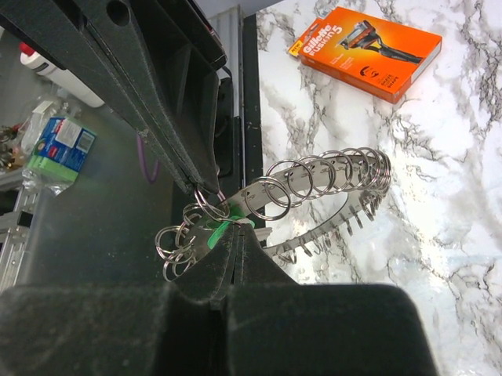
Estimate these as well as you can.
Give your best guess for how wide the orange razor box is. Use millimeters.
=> 107
